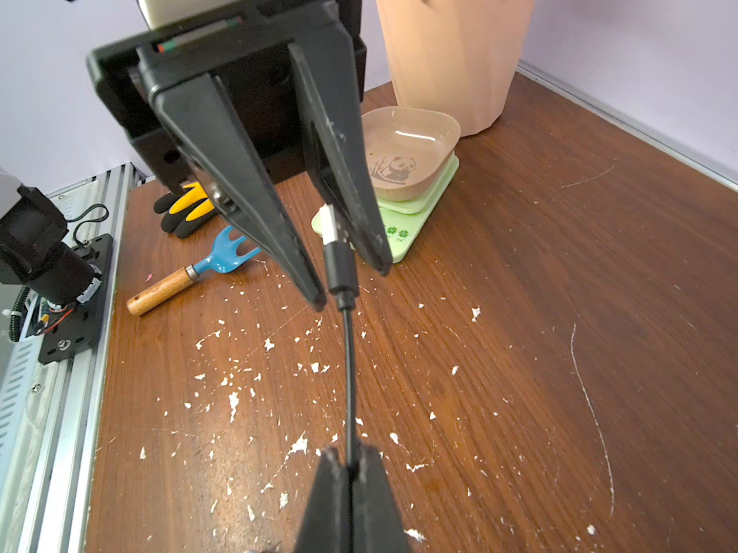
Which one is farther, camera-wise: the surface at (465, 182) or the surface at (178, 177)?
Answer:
the surface at (465, 182)
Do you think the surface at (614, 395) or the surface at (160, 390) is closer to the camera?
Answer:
the surface at (614, 395)
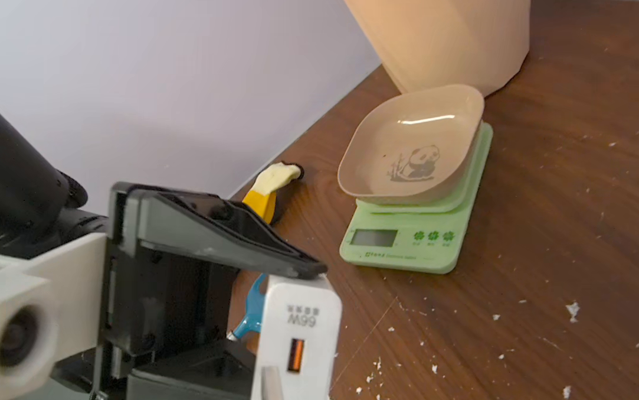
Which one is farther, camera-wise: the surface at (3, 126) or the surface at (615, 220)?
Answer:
the surface at (615, 220)
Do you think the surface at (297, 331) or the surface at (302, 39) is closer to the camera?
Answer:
the surface at (297, 331)
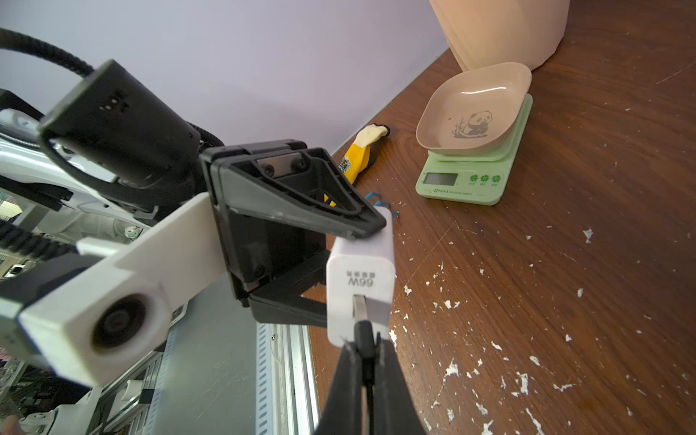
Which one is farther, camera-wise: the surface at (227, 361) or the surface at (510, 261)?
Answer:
the surface at (227, 361)
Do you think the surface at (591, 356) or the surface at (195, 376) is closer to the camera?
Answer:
the surface at (591, 356)
